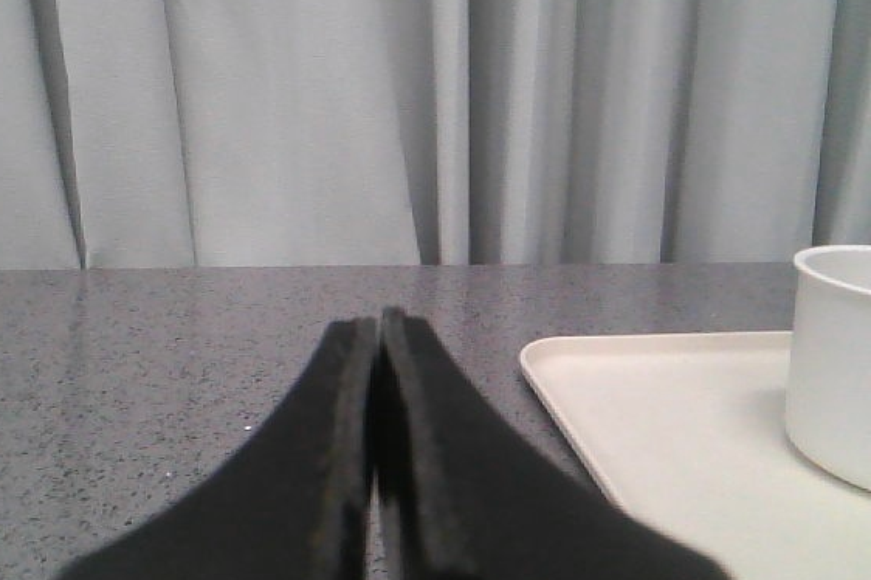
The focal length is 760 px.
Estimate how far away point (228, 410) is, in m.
0.389
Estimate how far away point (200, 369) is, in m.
0.438
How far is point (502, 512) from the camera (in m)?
0.062
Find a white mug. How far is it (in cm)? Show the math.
Position in the image: (828, 397)
Endpoints: (828, 247), (828, 470)
Apparent span = 470 − 247 = 223 px
Real span ≈ 10.3 cm
Distance from the camera = focal length × real span ÷ apparent span = 760 × 10.3 ÷ 223 = 35.1 cm
